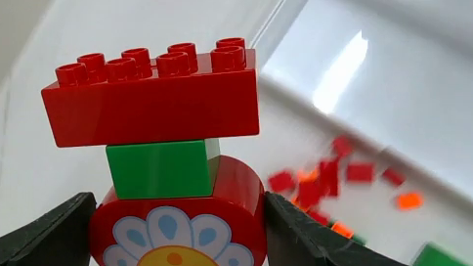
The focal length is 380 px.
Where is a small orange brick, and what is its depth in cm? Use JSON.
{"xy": [409, 200], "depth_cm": 30.0}
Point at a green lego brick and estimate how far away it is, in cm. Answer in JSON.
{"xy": [171, 169], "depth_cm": 11.7}
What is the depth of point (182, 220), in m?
0.125
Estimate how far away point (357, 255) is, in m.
0.084
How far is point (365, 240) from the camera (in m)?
0.315
